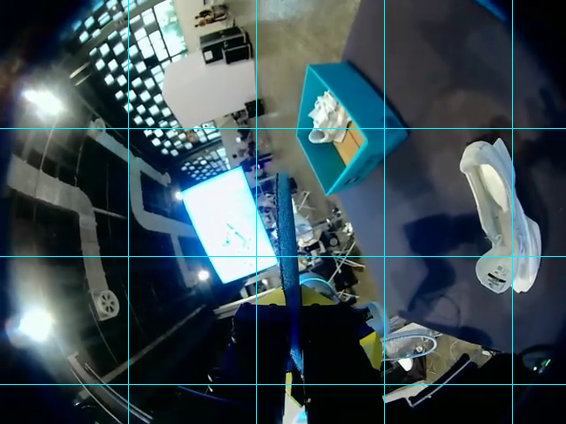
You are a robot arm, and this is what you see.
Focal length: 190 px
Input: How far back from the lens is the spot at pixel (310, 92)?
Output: The spot at pixel (310, 92) has a depth from the camera of 49 cm.
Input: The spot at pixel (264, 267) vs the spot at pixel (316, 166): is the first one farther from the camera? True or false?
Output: True.
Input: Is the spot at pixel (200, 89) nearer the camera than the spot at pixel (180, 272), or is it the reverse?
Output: Of the spot at pixel (200, 89) and the spot at pixel (180, 272), nearest the camera position is the spot at pixel (200, 89).
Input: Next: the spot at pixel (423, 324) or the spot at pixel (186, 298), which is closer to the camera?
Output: Of the spot at pixel (423, 324) and the spot at pixel (186, 298), the lower depth value goes to the spot at pixel (423, 324).
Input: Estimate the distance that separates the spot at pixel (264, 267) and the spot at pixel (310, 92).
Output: Measured point to point, the spot at pixel (264, 267) and the spot at pixel (310, 92) are 165 cm apart.
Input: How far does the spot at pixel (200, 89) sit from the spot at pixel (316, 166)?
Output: The distance from the spot at pixel (316, 166) to the spot at pixel (200, 89) is 547 cm.
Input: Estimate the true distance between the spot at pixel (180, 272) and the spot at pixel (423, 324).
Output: The straight-line distance between the spot at pixel (180, 272) and the spot at pixel (423, 324) is 642 cm.
